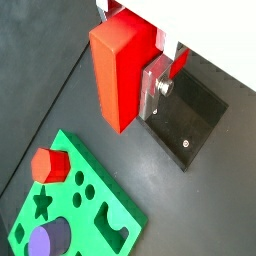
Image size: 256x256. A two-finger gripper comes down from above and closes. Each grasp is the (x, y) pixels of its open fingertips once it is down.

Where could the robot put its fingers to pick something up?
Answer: [[52, 190], [55, 142]]

